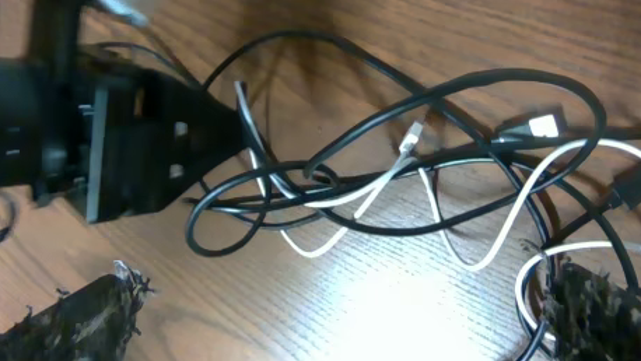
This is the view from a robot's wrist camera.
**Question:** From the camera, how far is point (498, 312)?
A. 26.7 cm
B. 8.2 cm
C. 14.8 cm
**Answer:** A

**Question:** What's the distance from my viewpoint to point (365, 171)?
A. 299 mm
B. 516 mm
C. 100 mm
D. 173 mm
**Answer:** A

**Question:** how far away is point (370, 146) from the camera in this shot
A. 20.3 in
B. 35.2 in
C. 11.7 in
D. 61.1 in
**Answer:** C

